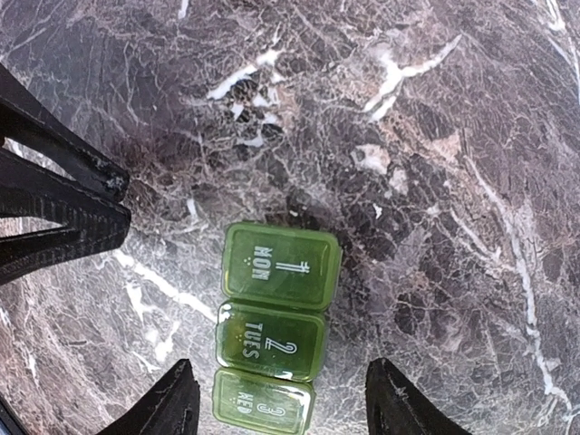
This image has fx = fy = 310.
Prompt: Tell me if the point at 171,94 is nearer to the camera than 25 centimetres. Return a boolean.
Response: True

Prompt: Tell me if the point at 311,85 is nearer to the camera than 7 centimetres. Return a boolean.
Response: False

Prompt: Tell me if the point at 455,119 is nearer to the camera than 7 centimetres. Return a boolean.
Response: False

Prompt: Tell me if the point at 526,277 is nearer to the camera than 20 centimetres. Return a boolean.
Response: True

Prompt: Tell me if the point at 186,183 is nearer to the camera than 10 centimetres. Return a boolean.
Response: False

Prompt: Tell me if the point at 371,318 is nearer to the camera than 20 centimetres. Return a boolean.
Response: True

